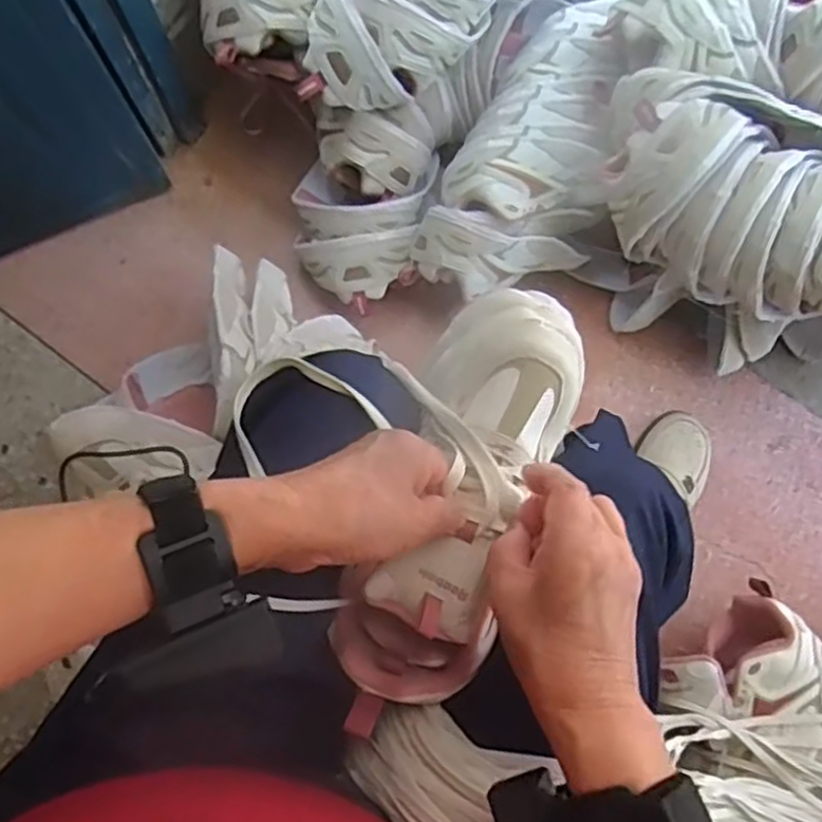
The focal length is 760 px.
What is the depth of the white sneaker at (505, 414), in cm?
44.9
